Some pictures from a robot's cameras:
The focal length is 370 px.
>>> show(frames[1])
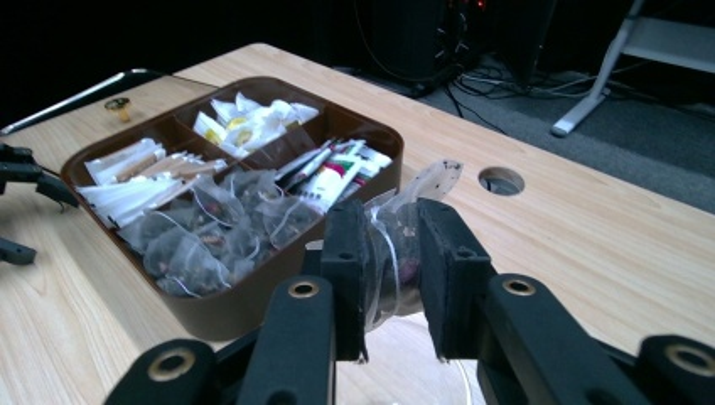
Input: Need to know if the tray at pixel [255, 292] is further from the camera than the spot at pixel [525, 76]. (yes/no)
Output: no
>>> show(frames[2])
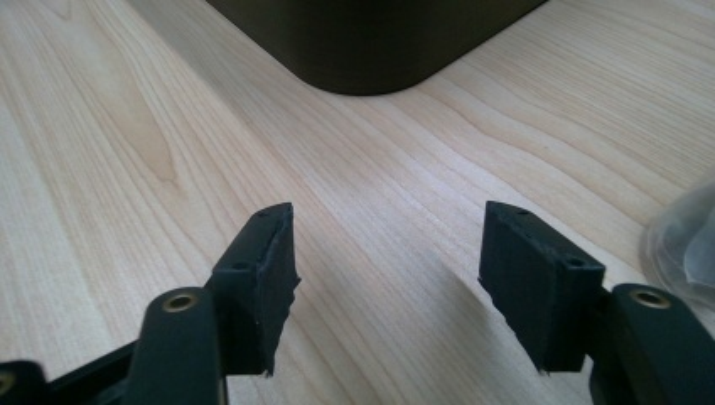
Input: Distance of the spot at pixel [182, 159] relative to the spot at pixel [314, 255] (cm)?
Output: 6.9 centimeters
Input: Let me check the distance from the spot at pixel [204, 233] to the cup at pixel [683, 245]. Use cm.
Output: 14.8 centimeters
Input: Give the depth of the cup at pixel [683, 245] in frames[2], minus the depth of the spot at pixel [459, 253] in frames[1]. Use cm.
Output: 2.9 centimeters
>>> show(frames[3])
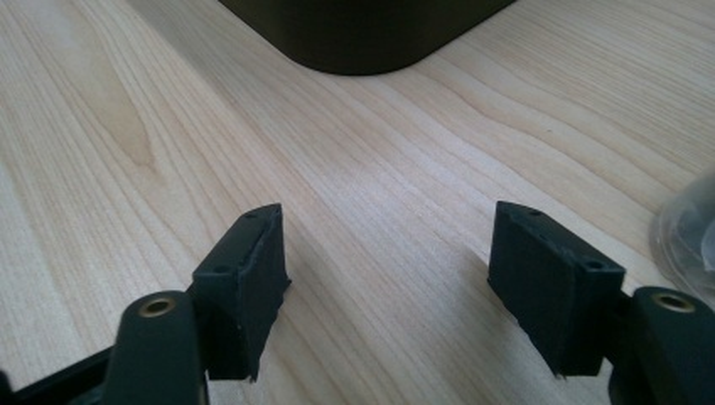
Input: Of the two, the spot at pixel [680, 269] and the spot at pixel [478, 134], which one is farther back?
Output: the spot at pixel [478, 134]
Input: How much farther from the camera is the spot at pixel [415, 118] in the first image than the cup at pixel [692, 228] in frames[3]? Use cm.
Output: 39.8 centimeters
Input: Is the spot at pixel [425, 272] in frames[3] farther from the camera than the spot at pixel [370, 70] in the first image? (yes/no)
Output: no
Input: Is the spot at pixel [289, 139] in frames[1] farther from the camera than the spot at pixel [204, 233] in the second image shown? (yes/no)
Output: yes
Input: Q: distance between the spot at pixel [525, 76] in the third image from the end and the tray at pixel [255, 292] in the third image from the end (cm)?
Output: 177.5 centimeters
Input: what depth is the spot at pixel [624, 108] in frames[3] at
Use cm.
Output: 14.0 centimeters
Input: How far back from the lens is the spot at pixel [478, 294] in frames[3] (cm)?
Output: 10.3 centimeters
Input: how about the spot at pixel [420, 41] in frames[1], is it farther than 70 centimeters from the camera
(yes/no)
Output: yes
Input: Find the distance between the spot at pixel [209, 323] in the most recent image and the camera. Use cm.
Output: 6.2 centimeters
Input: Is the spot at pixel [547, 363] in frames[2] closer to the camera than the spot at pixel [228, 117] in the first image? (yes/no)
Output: yes
